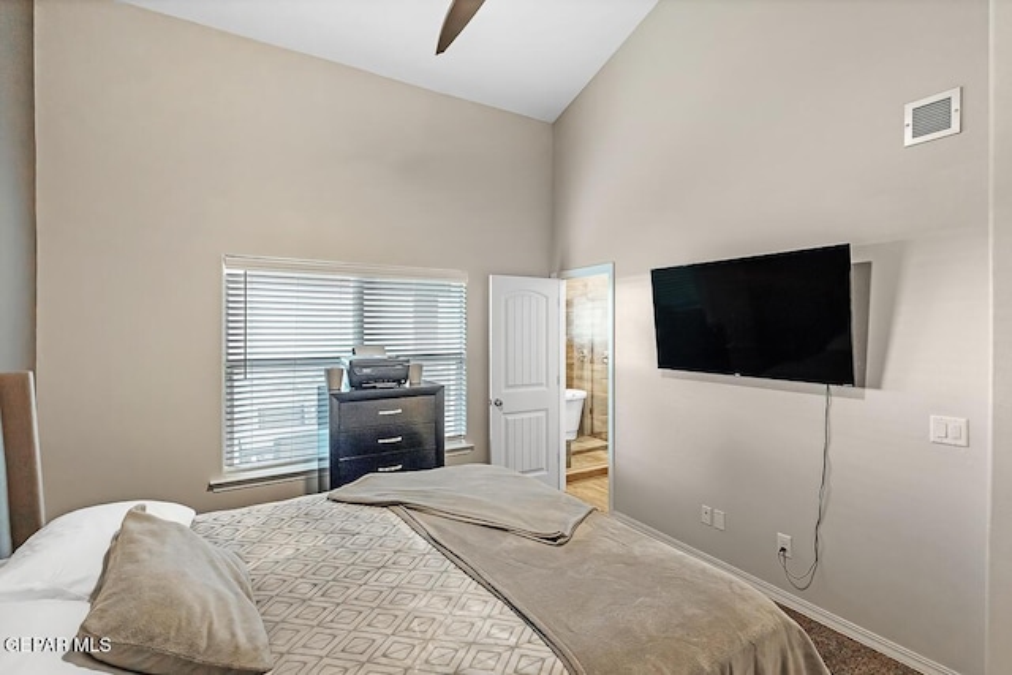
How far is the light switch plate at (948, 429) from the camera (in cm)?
207.0
